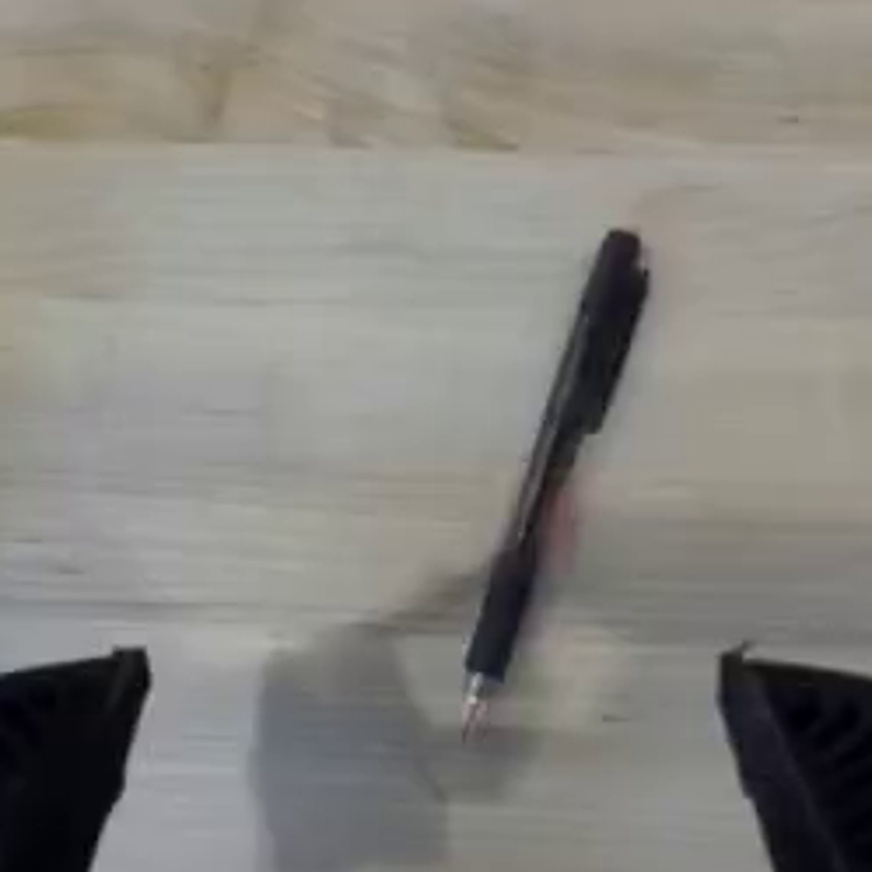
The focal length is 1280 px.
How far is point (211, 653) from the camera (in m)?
0.36
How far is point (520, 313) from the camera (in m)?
0.36
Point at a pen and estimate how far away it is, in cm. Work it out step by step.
Pixel: (548, 467)
Opposite edges: (471, 724), (634, 236)
Size in the image = √((634 − 471)² + (724 − 236)²) = 515 px
True size ≈ 14.2 cm
Depth = focal length × true size / size in the image = 1280 × 14.2 / 515 = 35.3 cm
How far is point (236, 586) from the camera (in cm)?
36.1
